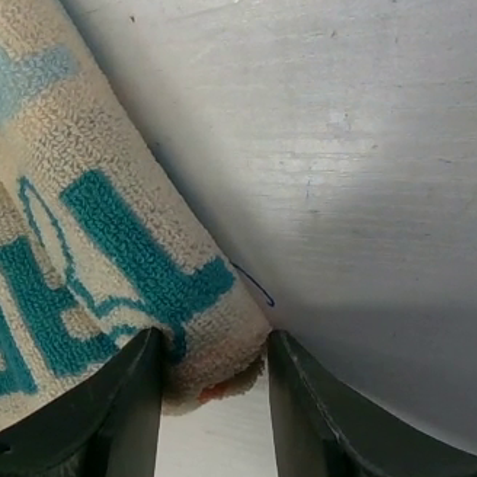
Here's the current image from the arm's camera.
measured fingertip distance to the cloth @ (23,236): 0.064 m
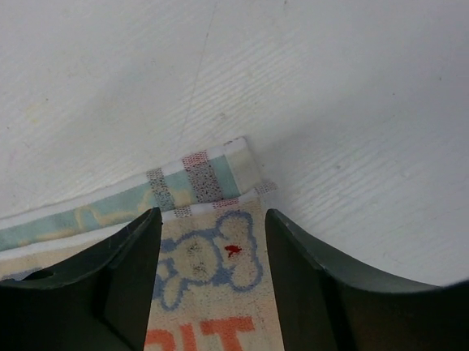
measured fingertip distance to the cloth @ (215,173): 0.059 m
